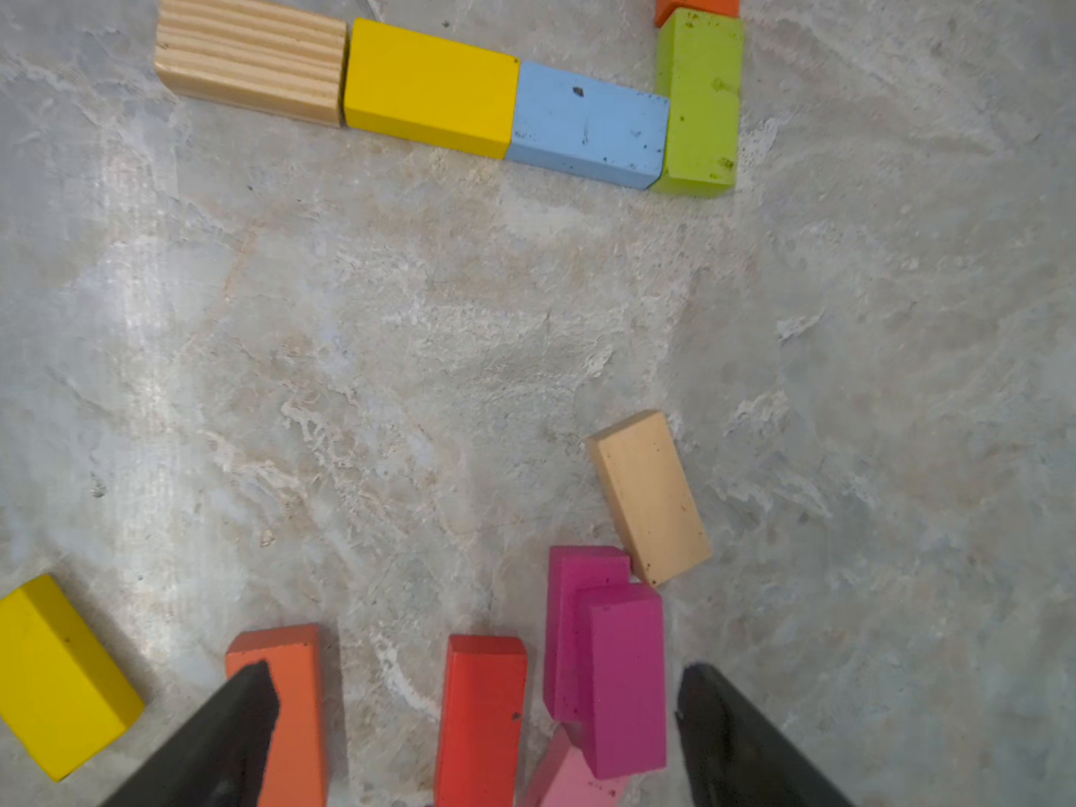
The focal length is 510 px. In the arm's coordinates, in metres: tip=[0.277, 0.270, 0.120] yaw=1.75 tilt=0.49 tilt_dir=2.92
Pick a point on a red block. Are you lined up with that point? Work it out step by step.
Red block: pixel (481, 734)
Spot straight below the gripper: (433, 536)
Gap right in the image ≈ 0.018 m
Gap up in the image ≈ -0.067 m
Image right, in the arm's axes = (cos(yaw), sin(yaw)) = (cos(1.75), sin(1.75)) = (-0.178, 0.984)
Image up, in the arm's axes = (-sin(yaw), cos(yaw)) = (-0.984, -0.178)
Move = gap right × image right + gap up × image up = 0.018 × (-0.178, 0.984) + (-0.067) × (-0.984, -0.178) = (0.063, 0.030) m
Target = tip + move = (0.277, 0.270) + (0.063, 0.030) = (0.340, 0.300) m
Distance to move = √(0.063² + 0.030²) = 0.070 m
Lined up (within 0.02 m)? 0.070 ≥ 0.02, so no
